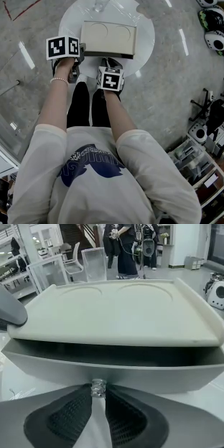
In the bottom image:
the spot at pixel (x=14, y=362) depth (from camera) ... 11 cm.
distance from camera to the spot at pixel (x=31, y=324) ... 11 cm.
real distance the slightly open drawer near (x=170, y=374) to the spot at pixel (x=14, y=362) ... 18 cm.
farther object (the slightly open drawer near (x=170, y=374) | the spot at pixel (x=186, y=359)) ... The spot at pixel (x=186, y=359).
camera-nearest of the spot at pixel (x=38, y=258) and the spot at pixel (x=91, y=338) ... The spot at pixel (x=91, y=338).
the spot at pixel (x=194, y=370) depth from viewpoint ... 9 cm.
